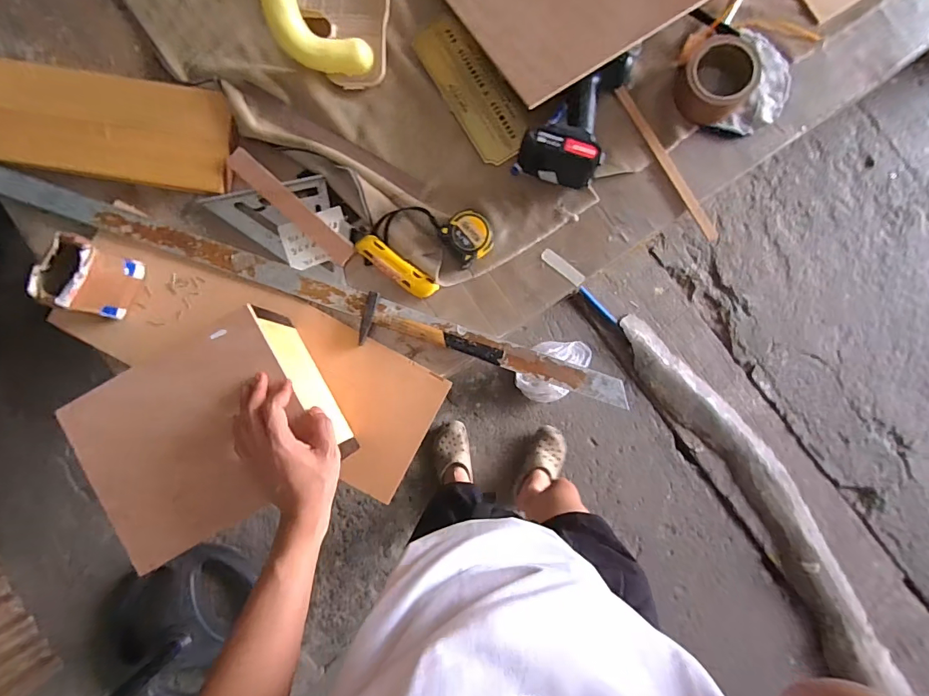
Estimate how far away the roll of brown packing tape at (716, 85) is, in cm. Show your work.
Opposite edges: (747, 42), (685, 119)
Physical size across the view ≈ 13.8 cm
Apparent size = √((747 - 685)² + (119 - 42)²) = 99 px
Focal length ≈ 440 px
Depth = focal length × physical size / apparent size = 440 × 13.8 / 99 = 61.3 cm
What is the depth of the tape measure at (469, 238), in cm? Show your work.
Opposite edges: (452, 216), (483, 257)
Physical size across the view ≈ 7.4 cm
Apparent size = √((483 - 452)² + (257 - 216)²) = 51 px
Depth = focal length × physical size / apparent size = 440 × 7.4 / 51 = 63.8 cm
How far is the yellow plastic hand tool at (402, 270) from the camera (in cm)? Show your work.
Opposite edges: (359, 239), (432, 295)
Physical size across the view ≈ 13.2 cm
Apparent size = √((432 - 359)² + (295 - 239)²) = 92 px
Depth = focal length × physical size / apparent size = 440 × 13.2 / 92 = 63.1 cm
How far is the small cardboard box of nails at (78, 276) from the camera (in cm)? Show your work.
Opposite edges: (36, 263), (132, 303)
Physical size across the view ≈ 13.8 cm
Apparent size = √((132 - 36)² + (303 - 263)²) = 104 px
Depth = focal length × physical size / apparent size = 440 × 13.8 / 104 = 58.4 cm
